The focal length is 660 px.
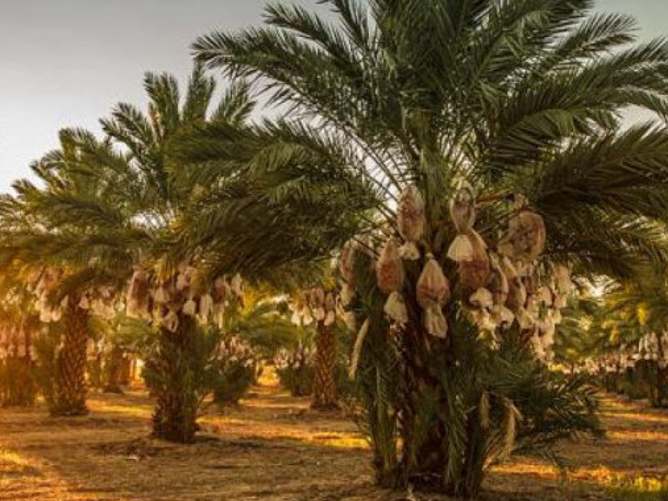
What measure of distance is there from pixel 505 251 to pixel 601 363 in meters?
44.7

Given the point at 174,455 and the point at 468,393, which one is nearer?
the point at 468,393

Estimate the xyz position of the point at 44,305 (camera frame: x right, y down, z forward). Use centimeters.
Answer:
(-709, 134, 1577)

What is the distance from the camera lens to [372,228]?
829cm

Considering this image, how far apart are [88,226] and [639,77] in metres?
11.3

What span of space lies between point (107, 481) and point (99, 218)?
6.13 metres

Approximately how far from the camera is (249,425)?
1843 centimetres

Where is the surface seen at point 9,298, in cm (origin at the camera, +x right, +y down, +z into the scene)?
(-1168, 174, 2311)

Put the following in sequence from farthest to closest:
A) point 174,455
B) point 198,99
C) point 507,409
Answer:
point 198,99
point 174,455
point 507,409

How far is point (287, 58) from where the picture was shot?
7699 millimetres

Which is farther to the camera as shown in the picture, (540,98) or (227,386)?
(227,386)

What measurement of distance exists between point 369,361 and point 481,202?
2.21 m

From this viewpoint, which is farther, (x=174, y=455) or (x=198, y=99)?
(x=198, y=99)

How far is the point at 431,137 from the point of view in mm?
7575

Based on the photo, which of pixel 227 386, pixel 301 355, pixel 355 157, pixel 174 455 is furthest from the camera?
pixel 301 355

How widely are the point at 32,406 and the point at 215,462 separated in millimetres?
15261

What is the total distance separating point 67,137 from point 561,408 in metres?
12.8

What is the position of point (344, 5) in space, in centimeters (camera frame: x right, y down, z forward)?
(12, -292, 786)

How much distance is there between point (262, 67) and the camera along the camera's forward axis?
7.87m

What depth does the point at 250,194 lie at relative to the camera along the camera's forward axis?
7.82 m

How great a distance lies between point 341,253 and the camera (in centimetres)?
779

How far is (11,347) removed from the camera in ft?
77.0

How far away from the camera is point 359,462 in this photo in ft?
36.3
